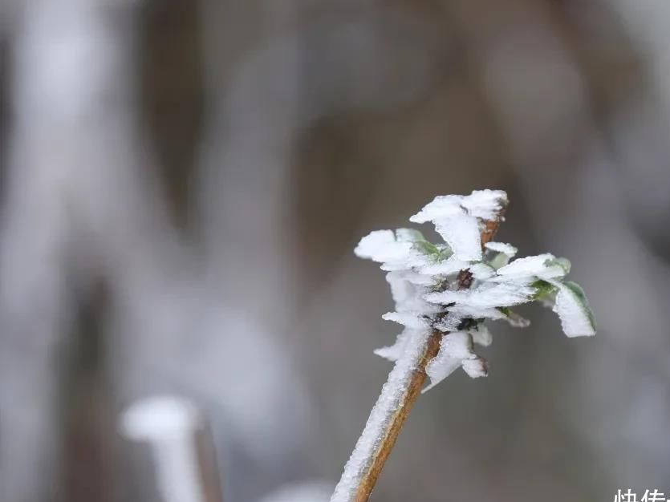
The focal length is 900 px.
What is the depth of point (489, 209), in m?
0.205
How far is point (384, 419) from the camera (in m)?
0.192
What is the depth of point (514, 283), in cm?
19.8
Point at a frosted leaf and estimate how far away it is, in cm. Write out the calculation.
Pixel: (485, 296)
Opposite edges: (424, 299), (534, 292)
Apparent size = √((534 − 424)² + (299 − 292)²) = 110 px
True size ≈ 2.4 cm
Depth = focal length × true size ÷ apparent size = 900 × 2.4 ÷ 110 = 19.6 cm
